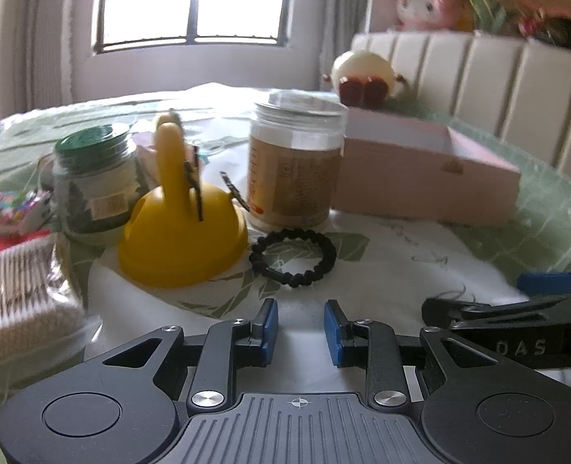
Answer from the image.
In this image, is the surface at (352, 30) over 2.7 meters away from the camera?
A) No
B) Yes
A

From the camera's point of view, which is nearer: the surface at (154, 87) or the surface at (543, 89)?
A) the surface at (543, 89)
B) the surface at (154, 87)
A

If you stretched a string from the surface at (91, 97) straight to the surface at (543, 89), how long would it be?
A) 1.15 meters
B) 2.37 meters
B

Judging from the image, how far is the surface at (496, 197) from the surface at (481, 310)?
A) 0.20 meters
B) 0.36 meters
A

